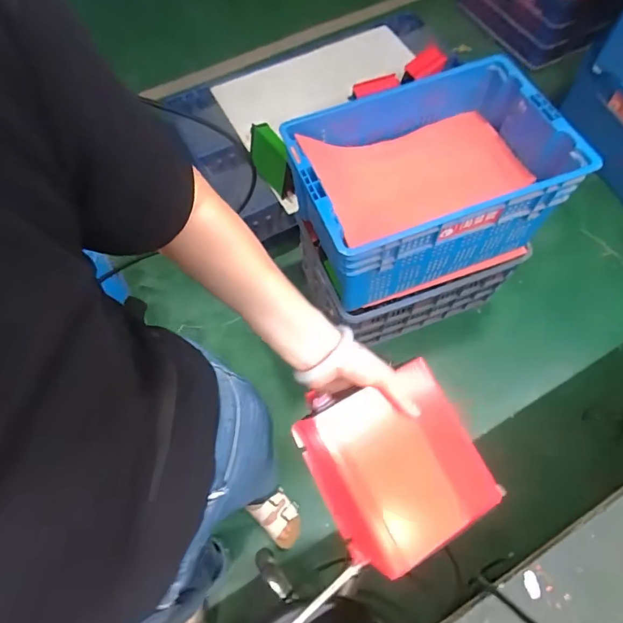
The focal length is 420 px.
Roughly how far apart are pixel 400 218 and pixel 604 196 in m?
0.695

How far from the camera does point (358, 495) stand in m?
0.442

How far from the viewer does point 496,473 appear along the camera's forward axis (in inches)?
44.34

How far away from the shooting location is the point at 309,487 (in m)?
1.185

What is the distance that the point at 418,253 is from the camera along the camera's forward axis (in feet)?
3.001

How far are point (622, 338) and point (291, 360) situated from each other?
1289 millimetres

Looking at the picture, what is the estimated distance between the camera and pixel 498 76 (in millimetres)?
939

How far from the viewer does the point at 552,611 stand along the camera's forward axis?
1.505 ft

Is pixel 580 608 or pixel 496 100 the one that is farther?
pixel 496 100

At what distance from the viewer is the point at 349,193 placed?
1.113m

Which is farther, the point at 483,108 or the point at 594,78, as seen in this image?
the point at 594,78

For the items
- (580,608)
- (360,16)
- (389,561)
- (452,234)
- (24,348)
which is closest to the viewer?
(24,348)

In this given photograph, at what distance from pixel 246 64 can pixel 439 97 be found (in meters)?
1.076

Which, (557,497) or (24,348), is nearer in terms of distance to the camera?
(24,348)

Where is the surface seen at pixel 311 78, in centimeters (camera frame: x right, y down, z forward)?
(-0.1, -84.7, 152.8)

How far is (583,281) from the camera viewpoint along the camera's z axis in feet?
4.431

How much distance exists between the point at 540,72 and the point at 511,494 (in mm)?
1692

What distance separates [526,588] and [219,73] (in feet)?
6.209

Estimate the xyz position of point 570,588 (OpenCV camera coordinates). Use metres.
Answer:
(0.287, 0.308, 0.467)

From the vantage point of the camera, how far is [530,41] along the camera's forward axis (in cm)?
157.6

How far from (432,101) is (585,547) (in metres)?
0.942

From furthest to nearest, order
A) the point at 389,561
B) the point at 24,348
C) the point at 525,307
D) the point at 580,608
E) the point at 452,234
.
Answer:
the point at 525,307 → the point at 452,234 → the point at 580,608 → the point at 389,561 → the point at 24,348

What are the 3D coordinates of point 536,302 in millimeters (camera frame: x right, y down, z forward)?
(738, -29, 1378)
